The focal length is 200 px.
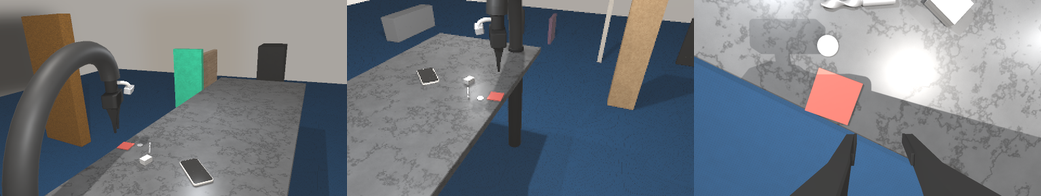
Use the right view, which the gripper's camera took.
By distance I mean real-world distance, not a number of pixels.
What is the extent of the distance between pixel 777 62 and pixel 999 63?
0.27 metres

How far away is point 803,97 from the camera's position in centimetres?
25.4

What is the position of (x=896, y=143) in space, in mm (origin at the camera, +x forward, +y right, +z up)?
(269, 38, -60)

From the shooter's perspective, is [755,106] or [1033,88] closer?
[1033,88]

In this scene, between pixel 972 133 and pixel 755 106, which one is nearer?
pixel 972 133

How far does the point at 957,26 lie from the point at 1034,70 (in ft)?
0.38

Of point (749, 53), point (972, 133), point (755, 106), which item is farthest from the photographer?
point (755, 106)

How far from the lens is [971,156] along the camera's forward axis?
0.28 metres

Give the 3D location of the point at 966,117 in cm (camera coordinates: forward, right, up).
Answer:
(26.4, 12.7, -2.5)

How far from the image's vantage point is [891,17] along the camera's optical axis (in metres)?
0.24

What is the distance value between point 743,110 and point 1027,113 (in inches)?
42.00

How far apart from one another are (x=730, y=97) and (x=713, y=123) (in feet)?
0.51

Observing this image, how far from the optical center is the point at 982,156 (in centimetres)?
27.5

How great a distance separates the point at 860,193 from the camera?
3.510 feet

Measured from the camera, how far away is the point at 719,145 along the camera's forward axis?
1.00 m

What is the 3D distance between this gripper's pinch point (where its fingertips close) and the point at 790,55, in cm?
15.5

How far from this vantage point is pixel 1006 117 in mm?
266

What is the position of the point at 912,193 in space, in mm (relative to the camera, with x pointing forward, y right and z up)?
(1077, 236, -503)

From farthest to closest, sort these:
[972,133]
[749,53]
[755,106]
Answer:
[755,106] > [972,133] > [749,53]

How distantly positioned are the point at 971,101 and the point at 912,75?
8.3cm

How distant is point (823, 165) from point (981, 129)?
2.969 feet

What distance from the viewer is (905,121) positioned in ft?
0.86

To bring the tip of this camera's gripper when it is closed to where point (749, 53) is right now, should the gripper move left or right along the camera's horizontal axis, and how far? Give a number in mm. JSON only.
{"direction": "left", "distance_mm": 149}

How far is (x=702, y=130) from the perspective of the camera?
98.5 cm

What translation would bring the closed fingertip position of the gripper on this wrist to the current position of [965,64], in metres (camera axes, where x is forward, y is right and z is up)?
(0.089, 0.111, 0.074)

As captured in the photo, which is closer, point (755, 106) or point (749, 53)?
point (749, 53)
